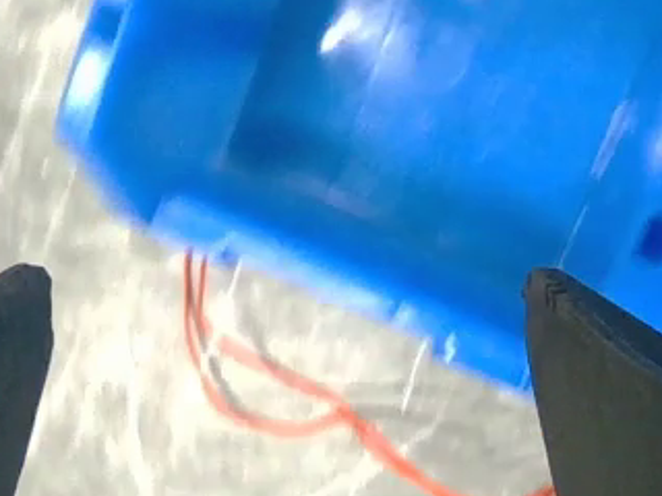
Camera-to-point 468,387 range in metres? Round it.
roughly 0.33 m

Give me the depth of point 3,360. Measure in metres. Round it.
roughly 0.13 m

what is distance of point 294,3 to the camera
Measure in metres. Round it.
roughly 0.32 m

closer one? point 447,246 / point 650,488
point 650,488

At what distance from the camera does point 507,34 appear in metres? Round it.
roughly 0.30 m

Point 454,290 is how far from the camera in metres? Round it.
roughly 0.29 m

